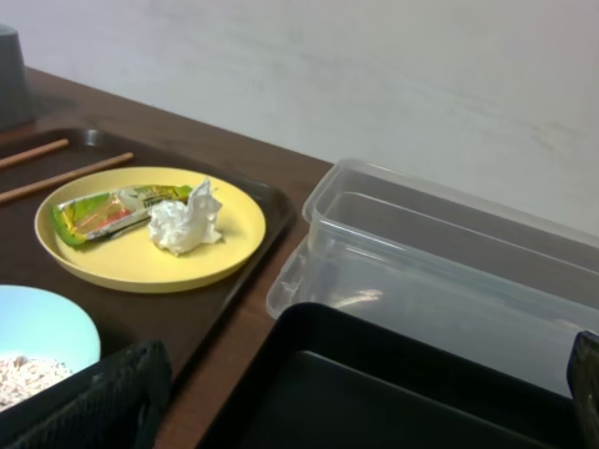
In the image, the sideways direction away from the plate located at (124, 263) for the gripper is right.
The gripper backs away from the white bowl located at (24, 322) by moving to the right.
